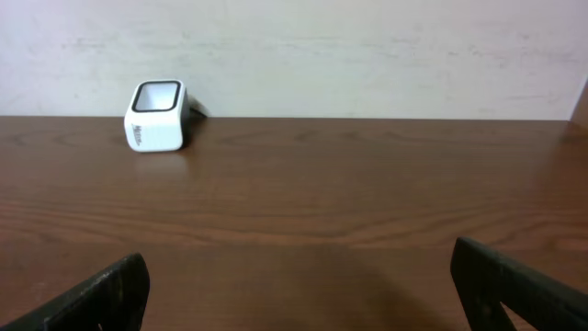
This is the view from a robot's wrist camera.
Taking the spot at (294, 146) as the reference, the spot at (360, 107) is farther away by 0.092m.
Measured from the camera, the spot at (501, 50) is 0.533m away.
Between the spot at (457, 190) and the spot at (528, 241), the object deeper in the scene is the spot at (457, 190).
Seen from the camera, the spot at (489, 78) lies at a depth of 0.559m.
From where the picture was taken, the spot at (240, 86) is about 0.583m away.
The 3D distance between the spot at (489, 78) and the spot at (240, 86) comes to 0.475m.
